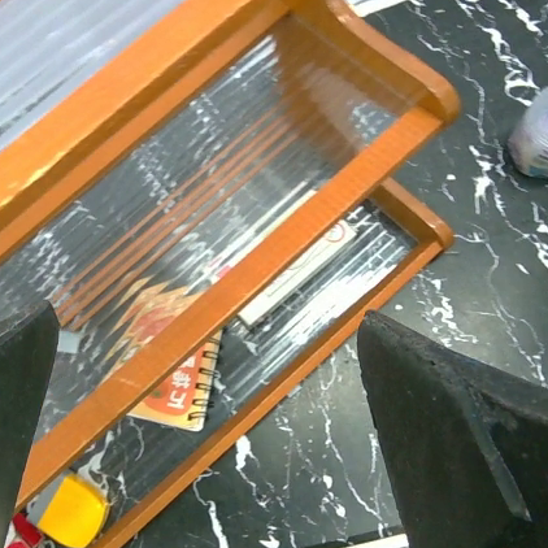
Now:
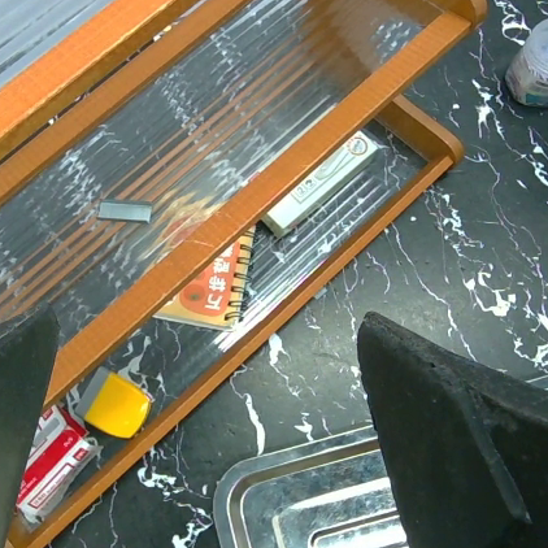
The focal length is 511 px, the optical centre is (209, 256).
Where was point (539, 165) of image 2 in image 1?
[544, 247]
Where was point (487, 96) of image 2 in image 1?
[487, 166]
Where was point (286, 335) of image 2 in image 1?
[255, 437]
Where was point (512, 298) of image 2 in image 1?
hidden
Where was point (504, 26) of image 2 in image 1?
[508, 84]
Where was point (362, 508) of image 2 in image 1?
out of view
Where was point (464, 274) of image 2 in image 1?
hidden
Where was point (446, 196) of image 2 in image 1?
[436, 282]
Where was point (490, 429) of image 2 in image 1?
on the gripper
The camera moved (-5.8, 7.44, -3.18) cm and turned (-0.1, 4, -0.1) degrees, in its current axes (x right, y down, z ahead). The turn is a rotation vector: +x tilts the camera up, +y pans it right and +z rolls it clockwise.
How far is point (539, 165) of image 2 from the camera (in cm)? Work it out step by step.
In image 1: (544, 247)
Lens distortion: small
Without the rotation = (544, 247) rotated by (0.1, -4, 0.1) degrees = (495, 247)
Shift in y = 247 - 165 = 82 px
Pixels from centre = 247 - 256 = -9 px
Depth = (focal length · move down - pixels from centre · move ahead) / shift = (511 · 7.44 - (-9) · (-3.18)) / 82 = (3801.84 - 28.62) / 82 = 3773.22 / 82 = 46.0 cm
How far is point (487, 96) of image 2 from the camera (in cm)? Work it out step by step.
In image 1: (487, 166)
Lens distortion: small
Without the rotation = (487, 166) rotated by (0.1, -4, 0.1) degrees = (443, 169)
Shift in y = 169 - 96 = 73 px
Pixels from centre = 169 - 256 = -87 px
Depth = (focal length · move down - pixels from centre · move ahead) / shift = (511 · 7.44 - (-87) · (-3.18)) / 73 = (3801.84 - 276.66) / 73 = 3525.18 / 73 = 48.3 cm
